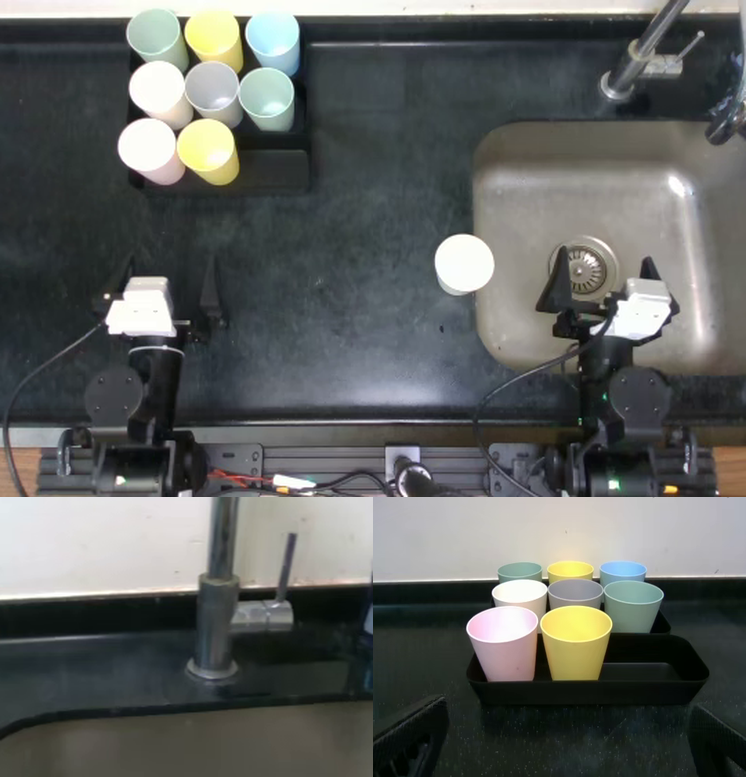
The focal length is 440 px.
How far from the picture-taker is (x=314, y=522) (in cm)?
52.1

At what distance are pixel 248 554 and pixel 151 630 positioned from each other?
0.141 metres

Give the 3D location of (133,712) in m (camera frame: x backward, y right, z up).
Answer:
(-0.396, -0.048, -0.069)

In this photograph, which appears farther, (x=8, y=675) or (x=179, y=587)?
(x=179, y=587)

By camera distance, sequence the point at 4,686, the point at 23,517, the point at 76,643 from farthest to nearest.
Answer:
1. the point at 76,643
2. the point at 23,517
3. the point at 4,686

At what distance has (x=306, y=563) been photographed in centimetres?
54.1

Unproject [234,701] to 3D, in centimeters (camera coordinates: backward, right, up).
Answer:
(-41.1, 4.3, -5.9)

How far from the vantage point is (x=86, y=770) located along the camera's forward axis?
40.2 cm

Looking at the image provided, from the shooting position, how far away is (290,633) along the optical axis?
54.0cm

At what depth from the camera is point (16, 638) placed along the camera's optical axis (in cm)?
48.7

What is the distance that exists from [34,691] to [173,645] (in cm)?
16.5

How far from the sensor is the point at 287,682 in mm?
443

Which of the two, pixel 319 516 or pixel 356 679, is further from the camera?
pixel 319 516

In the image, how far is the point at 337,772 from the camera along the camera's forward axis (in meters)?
0.460

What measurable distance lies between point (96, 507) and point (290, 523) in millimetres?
216

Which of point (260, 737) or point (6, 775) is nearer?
point (6, 775)

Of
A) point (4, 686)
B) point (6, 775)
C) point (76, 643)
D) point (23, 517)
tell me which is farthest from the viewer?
point (76, 643)

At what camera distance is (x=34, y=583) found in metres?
0.476

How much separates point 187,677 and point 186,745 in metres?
0.067

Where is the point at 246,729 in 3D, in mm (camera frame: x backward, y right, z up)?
(-421, 56, -88)

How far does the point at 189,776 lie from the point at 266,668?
0.135 m

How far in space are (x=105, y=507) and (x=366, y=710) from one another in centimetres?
32.9

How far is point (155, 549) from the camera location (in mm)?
489
